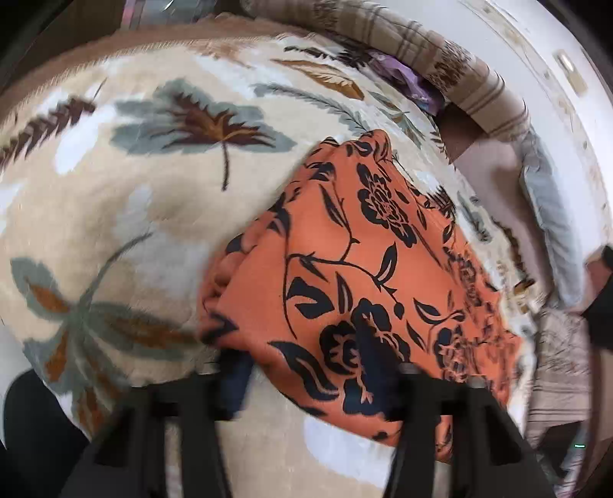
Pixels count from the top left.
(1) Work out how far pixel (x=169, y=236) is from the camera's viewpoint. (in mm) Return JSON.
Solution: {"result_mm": 116}
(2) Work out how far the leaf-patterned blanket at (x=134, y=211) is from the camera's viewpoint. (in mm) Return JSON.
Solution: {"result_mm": 109}
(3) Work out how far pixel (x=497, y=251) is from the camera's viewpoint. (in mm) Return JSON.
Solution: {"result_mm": 440}
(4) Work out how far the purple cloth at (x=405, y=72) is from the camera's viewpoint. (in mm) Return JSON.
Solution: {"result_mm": 345}
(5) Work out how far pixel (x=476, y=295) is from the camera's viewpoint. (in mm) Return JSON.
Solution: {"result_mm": 247}
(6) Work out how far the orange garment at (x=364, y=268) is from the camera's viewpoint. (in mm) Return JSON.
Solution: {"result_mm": 141}
